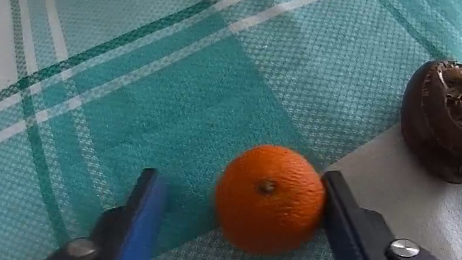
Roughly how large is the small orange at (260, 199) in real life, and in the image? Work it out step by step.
True span: about 3.4 cm
Opposite edges: (214, 199), (325, 199)
Span in the image = 325 - 214 = 111 px
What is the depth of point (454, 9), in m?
0.17
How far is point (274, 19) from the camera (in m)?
0.17
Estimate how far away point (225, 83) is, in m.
0.15
